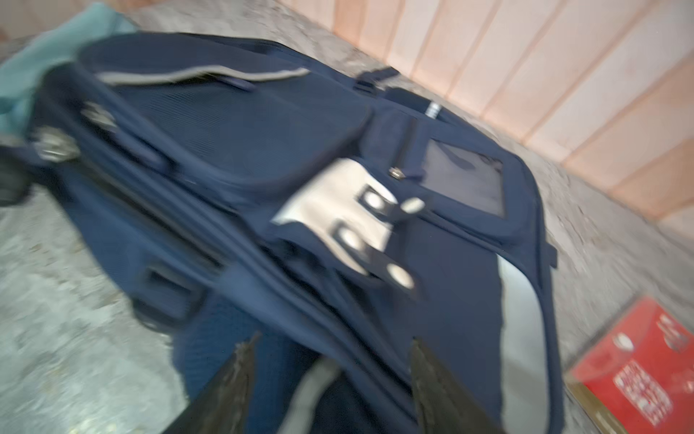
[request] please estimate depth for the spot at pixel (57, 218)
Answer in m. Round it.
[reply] About 0.24 m.
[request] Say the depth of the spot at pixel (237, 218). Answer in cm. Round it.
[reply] About 13 cm from the camera.
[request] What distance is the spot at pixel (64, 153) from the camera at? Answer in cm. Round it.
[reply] The spot at pixel (64, 153) sits about 12 cm away.
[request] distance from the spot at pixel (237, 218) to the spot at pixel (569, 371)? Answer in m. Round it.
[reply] Approximately 0.31 m.
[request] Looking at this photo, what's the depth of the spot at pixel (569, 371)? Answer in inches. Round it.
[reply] Maybe 9 in.
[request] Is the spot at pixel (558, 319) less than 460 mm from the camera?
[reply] Yes
